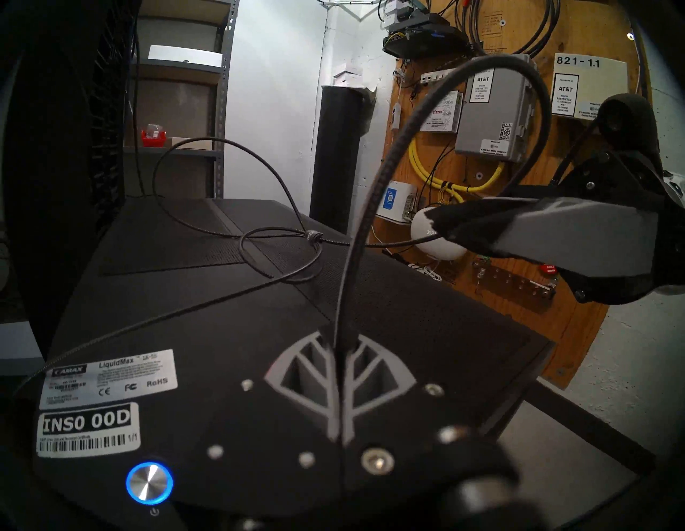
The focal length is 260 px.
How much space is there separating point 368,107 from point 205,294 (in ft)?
5.522

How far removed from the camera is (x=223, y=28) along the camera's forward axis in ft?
3.778

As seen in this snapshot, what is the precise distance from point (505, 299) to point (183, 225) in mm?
1095

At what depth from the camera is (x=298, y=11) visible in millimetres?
1360

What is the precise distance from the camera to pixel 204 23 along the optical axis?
1.103 metres

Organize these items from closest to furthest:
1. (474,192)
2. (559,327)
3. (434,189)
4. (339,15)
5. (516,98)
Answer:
(516,98), (559,327), (474,192), (434,189), (339,15)

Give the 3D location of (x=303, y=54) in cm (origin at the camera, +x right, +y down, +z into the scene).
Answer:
(-23.3, -132.8, 149.3)

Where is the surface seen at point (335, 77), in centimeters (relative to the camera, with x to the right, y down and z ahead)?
(-2.6, -115.1, 150.2)

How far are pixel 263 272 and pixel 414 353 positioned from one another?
151 millimetres

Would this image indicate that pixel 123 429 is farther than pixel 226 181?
No

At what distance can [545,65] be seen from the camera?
70.7 cm

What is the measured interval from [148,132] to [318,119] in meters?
1.057

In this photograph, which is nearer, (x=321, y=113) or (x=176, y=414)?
(x=176, y=414)

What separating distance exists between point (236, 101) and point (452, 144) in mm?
1210

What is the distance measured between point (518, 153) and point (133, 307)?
1.081 metres

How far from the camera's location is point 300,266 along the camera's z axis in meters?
0.270

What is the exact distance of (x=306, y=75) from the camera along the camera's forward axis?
5.100 ft

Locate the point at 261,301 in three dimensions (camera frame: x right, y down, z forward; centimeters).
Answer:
(-6.1, 2.9, 19.8)

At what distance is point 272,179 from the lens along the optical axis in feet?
5.521

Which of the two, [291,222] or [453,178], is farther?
[453,178]

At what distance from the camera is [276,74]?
57.31 inches

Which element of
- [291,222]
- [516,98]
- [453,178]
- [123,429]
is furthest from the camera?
[453,178]

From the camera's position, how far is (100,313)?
146mm
